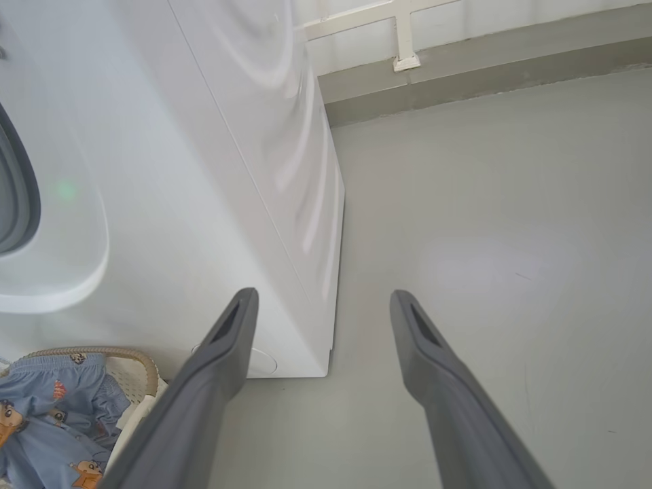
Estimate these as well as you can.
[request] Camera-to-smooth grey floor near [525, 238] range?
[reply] about 19.0 inches
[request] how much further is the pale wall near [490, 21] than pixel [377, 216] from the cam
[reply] about 9.1 inches
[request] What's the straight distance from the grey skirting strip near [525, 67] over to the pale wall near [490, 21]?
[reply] about 7.9 inches
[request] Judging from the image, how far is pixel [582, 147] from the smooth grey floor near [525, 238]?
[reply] about 9.8 inches
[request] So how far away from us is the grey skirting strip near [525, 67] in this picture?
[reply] about 28.9 inches
